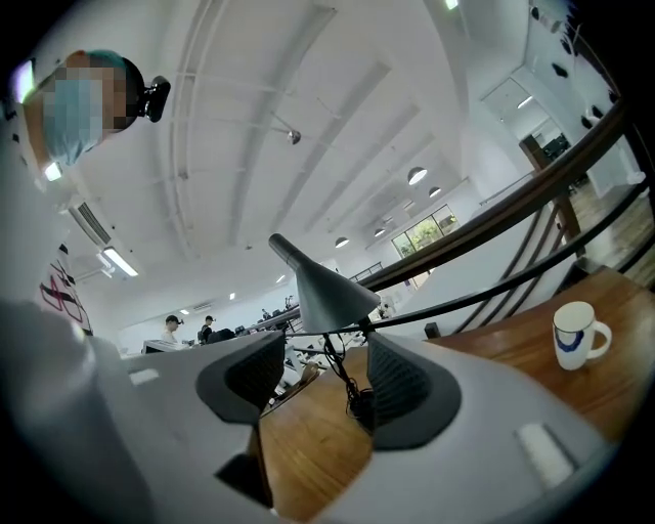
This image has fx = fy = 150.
What's the camera's distance to the spot at column 429, row 142?
3.84 m
Estimate the distance that separates the spot at column 321, row 169 and the spot at column 197, row 207.
3.35 m
For the spot at column 382, row 191 and the spot at column 325, row 252, whose distance to the camera is larger?
The spot at column 325, row 252
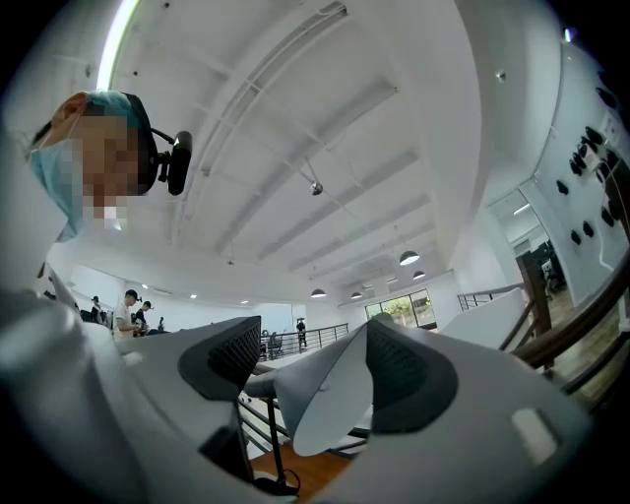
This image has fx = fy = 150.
What's the camera's distance to the spot at column 264, row 200?
3.24 m
Estimate the distance that separates the spot at column 283, row 255 and the spot at column 362, row 248.
2.98 m
For the spot at column 370, row 157 and the spot at column 362, row 248, whose distance to the camera is larger?
The spot at column 362, row 248
